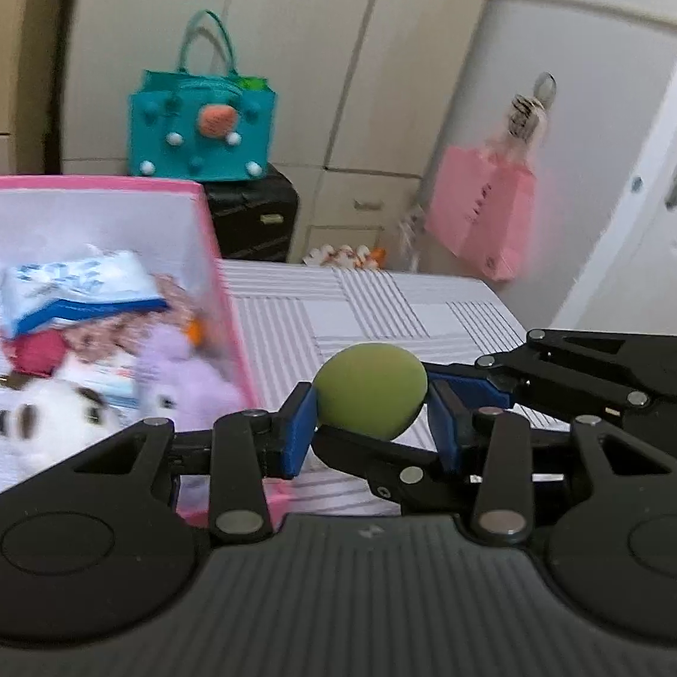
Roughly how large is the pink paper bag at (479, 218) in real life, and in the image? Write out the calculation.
Physical span ≈ 28.2 cm
Opposite edges: (469, 264), (495, 155)
Span in pixels = √((495 - 469)² + (264 - 155)²) = 112 px
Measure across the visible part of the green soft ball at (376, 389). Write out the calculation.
Physical span ≈ 3.8 cm
Opposite edges: (317, 373), (422, 402)
Span in pixels = √((422 - 317)² + (402 - 373)²) = 109 px
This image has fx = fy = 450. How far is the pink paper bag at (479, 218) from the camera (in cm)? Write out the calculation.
Distance from the camera = focal length × physical span / span in pixels = 450 × 28.2 / 112 = 113.3 cm
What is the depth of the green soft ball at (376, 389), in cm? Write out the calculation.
Distance from the camera = focal length × physical span / span in pixels = 450 × 3.8 / 109 = 15.7 cm
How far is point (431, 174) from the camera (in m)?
1.368
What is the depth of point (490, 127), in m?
1.140
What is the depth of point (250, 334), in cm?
38.9
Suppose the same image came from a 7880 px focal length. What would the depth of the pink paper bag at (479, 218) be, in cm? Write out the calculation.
Distance from the camera = focal length × physical span / span in pixels = 7880 × 28.2 / 112 = 1984.1 cm
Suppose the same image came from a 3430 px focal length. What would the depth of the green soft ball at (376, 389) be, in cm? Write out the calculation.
Distance from the camera = focal length × physical span / span in pixels = 3430 × 3.8 / 109 = 119.6 cm
